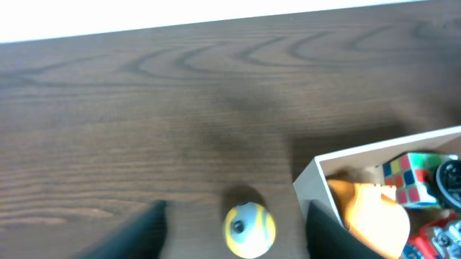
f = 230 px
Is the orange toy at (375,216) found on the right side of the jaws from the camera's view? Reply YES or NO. YES
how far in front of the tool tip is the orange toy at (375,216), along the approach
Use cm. Looking down the gripper's axis, the fingertips are behind the orange toy at (375,216) by 9.3 cm.
